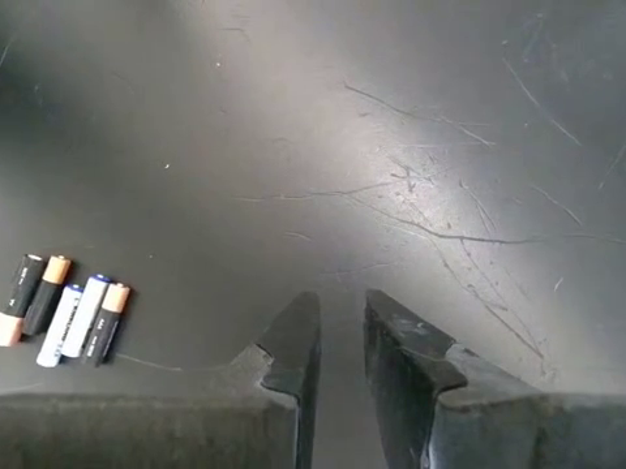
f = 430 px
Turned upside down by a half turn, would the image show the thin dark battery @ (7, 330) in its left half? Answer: No
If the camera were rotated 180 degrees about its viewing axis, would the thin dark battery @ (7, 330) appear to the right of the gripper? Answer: Yes
